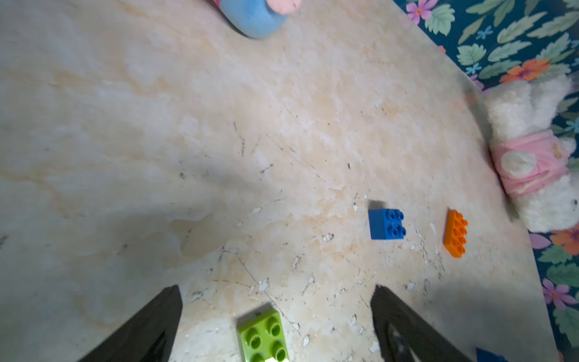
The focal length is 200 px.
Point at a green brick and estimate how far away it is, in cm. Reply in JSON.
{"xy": [263, 335], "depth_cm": 14.5}
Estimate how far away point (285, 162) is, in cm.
19.7
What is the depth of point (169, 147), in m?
0.151
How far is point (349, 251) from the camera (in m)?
0.213
